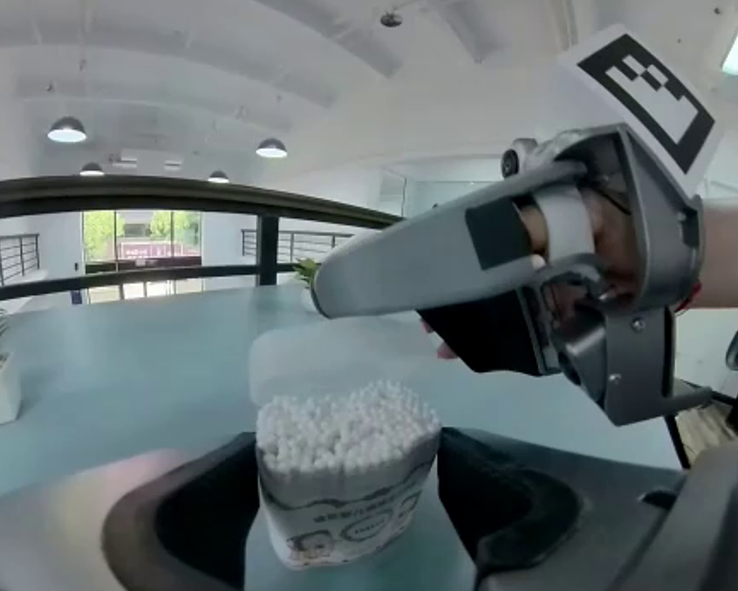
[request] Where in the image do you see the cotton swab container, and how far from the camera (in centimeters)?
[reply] (344, 496), 6.9 cm
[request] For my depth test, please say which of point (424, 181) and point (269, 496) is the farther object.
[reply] Point (424, 181) is farther.
